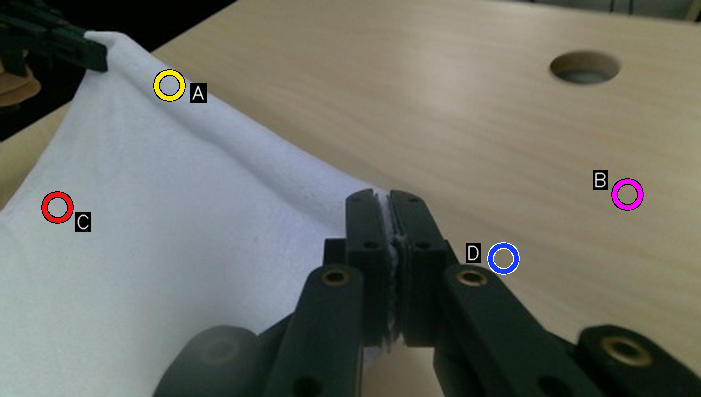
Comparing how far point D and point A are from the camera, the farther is point A.
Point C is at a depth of 11.2 inches.
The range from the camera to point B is 8.4 inches.
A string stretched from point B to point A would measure 12.2 inches.
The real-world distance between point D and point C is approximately 13.2 inches.
